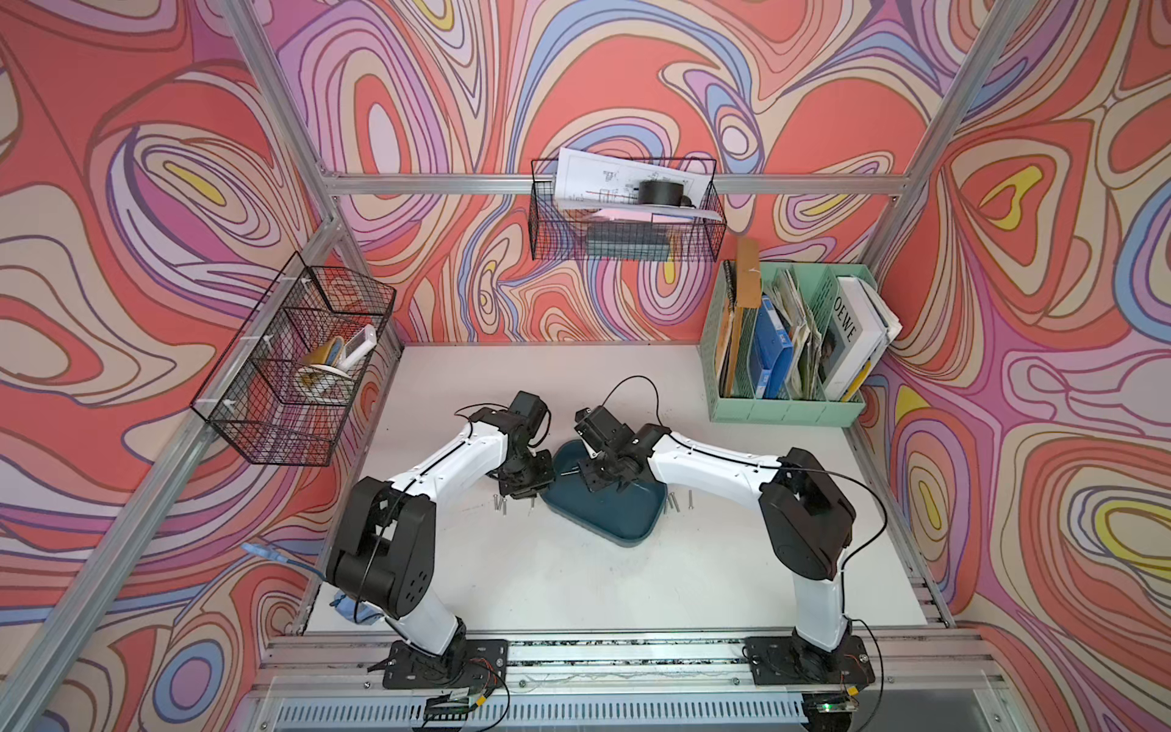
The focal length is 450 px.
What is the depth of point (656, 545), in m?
0.88
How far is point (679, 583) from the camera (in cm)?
83.8
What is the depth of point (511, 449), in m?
0.66
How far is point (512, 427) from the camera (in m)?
0.64
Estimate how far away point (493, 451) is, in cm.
61.0
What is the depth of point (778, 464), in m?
0.53
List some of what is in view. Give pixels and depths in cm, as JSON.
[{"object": "white tube in left basket", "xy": [357, 348], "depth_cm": 75.6}]
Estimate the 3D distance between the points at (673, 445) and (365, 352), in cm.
53.0
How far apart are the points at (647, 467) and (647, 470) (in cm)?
0.6
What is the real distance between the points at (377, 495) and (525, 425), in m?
0.28
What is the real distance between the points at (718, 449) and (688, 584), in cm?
37.2
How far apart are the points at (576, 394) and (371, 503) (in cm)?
82.6
